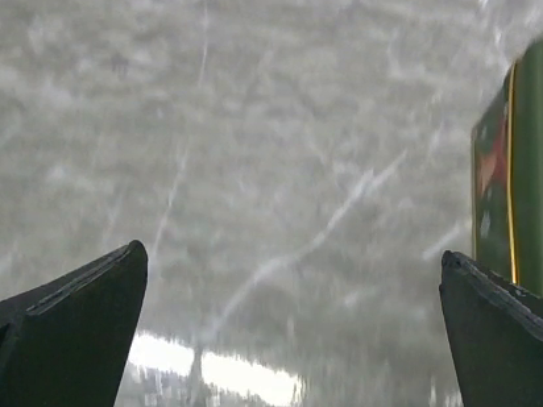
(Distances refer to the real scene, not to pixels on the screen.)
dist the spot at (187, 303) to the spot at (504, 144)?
About 0.152m.
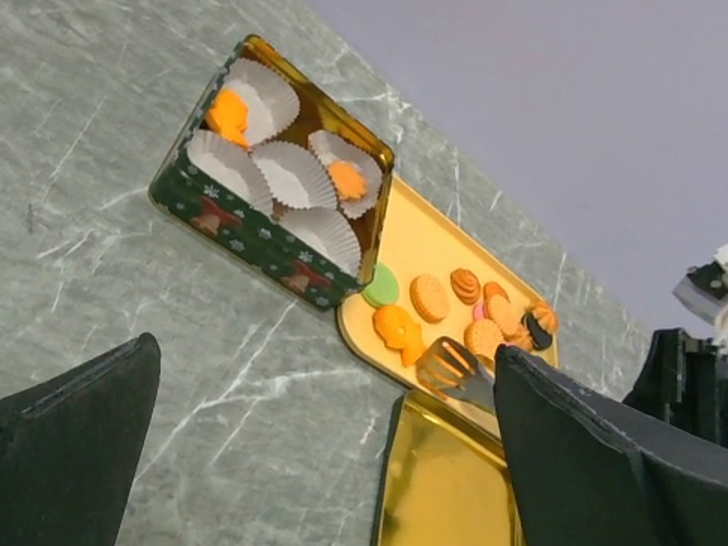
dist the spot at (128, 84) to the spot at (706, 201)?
About 0.709m.
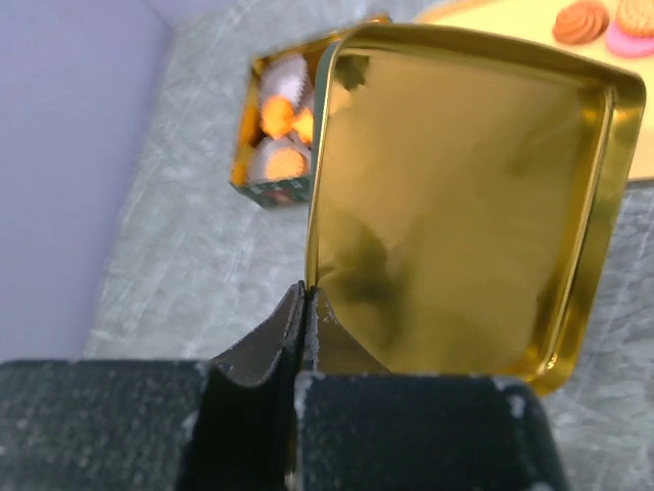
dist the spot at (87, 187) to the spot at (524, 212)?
About 0.554m.
